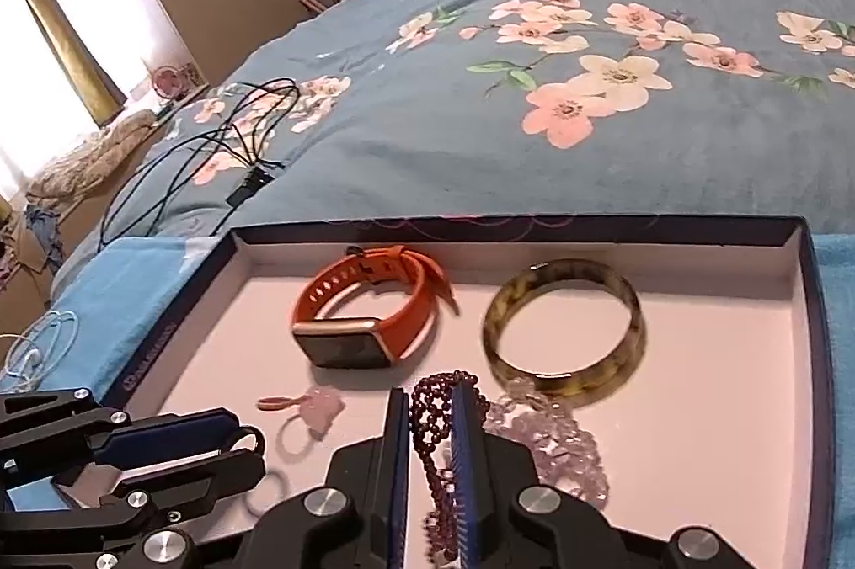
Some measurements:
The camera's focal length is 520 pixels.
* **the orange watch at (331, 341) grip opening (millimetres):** 68
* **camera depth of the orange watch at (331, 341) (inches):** 8
